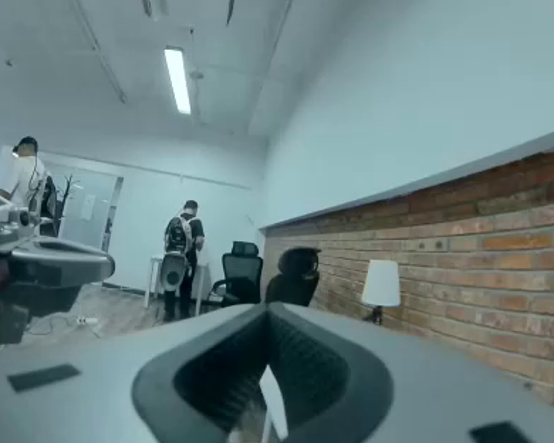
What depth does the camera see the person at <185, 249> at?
about 2.61 m
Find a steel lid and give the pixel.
can't see any steel lid
